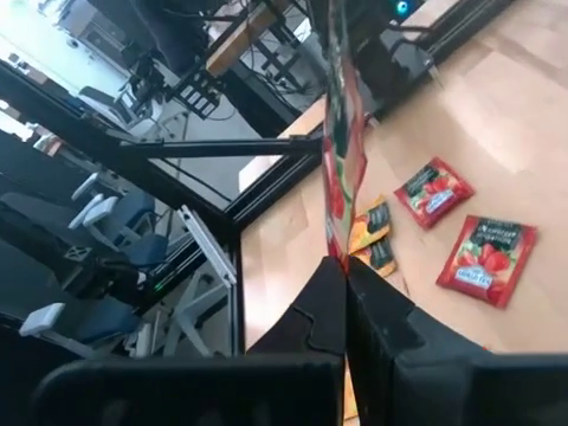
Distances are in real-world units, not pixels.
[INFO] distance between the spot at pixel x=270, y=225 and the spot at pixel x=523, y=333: 0.42 m.
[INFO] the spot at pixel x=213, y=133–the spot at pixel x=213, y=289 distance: 0.90 m.
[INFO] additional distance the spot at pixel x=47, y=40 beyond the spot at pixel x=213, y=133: 2.34 m.
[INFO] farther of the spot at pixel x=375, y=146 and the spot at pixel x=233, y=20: The spot at pixel x=233, y=20.
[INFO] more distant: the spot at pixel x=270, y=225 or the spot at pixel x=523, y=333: The spot at pixel x=270, y=225.
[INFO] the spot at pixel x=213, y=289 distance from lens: 2.26 m.
